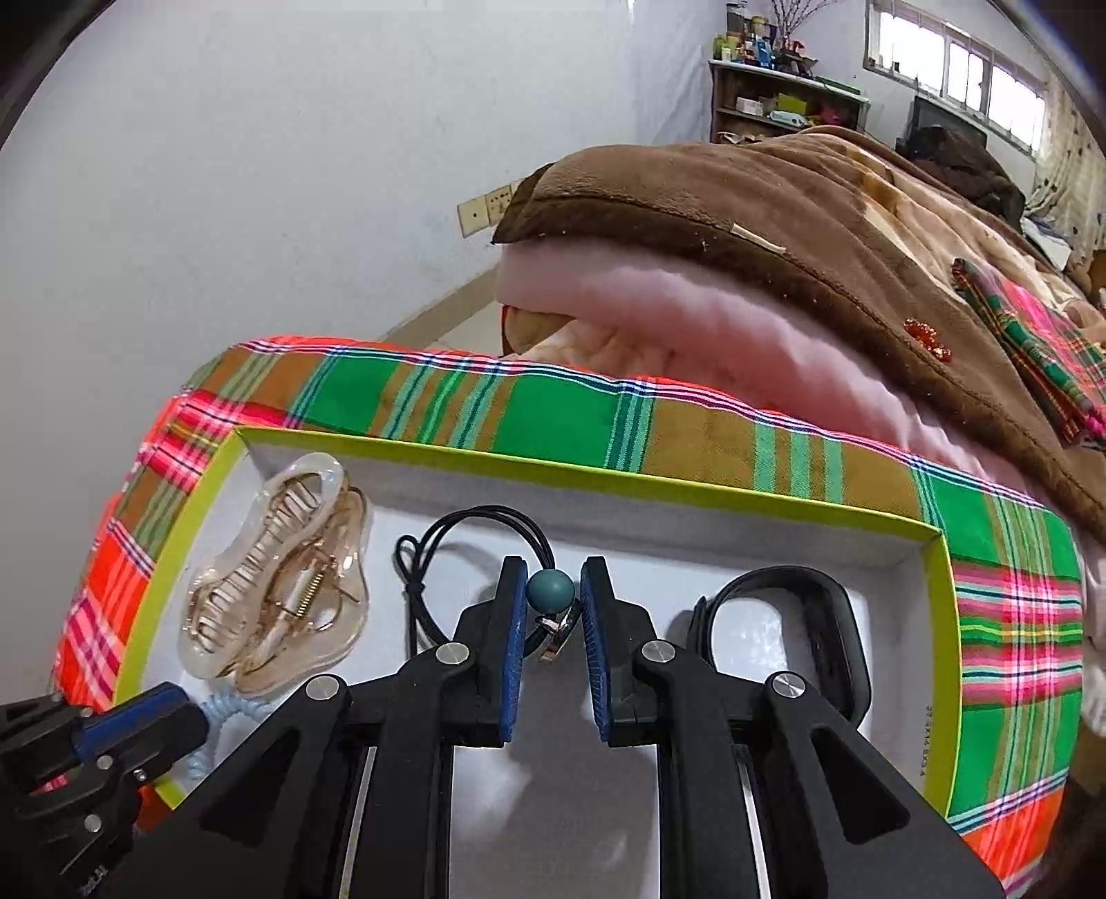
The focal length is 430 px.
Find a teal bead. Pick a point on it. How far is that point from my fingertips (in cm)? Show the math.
Where the fingertips would meet: pixel (552, 581), depth ≈ 12.9 cm
Teal bead: pixel (551, 591), depth ≈ 11.0 cm
Ahead = object depth − fingertip depth = 11.0 − 12.9 = -1.9 cm
Right of the fingertips ≈ -0.1 cm
Down from the fingertips ≈ -0.2 cm
Total distance = √(ahead² + right² + down²) = √((-1.9)² + (-0.1)² + (-0.2)²) = 1.9 cm
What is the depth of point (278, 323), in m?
0.687
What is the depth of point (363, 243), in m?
0.740
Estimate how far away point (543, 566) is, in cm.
12.8
